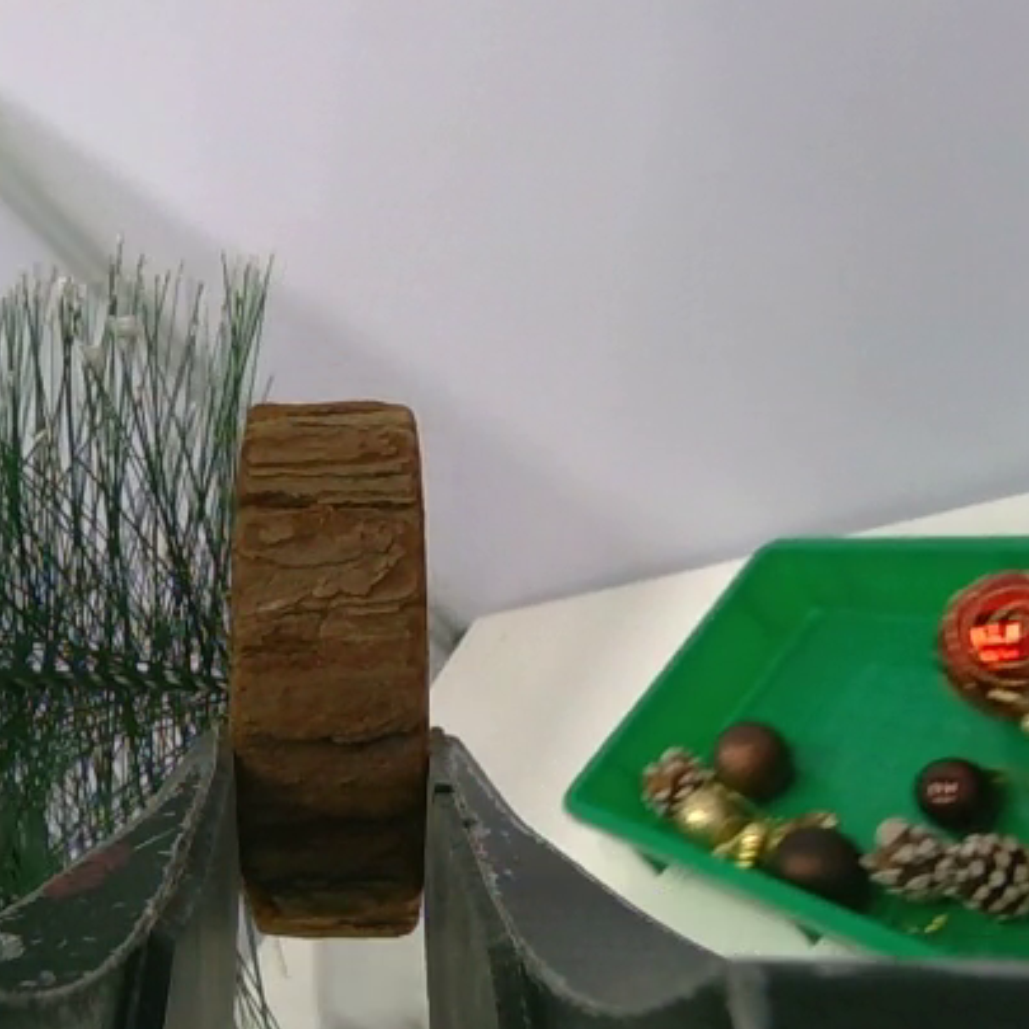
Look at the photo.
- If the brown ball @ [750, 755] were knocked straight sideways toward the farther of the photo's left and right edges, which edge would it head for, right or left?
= left
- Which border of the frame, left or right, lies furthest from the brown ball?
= left
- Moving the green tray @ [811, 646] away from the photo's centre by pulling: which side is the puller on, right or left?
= right
